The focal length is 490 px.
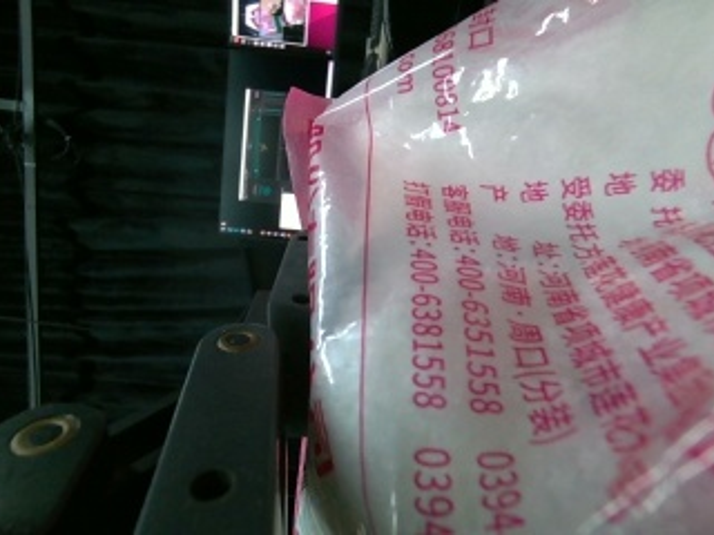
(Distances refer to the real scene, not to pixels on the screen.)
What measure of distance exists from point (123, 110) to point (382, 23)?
5.483ft

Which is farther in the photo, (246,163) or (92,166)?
(92,166)

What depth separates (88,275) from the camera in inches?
105.78

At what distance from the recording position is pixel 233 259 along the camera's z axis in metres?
2.634

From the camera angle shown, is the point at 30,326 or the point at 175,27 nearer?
the point at 175,27

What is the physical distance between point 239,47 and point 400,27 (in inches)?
30.08

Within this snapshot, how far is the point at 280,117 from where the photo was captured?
1.967m

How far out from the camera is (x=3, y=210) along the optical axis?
2.635 meters

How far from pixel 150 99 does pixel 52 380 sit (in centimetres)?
170.5

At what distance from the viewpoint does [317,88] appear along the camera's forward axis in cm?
194.7

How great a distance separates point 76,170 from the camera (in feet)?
8.498

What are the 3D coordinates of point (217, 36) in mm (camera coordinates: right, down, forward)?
(-702, -1166, 2449)

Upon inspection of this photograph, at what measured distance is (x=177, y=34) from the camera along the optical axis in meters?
2.456

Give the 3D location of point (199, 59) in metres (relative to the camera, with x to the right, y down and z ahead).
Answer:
(-0.794, -1.056, 2.458)

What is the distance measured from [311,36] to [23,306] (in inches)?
86.13

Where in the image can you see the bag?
(583, 290)

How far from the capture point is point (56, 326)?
274.8 centimetres

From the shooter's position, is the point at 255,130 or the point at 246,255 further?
the point at 246,255
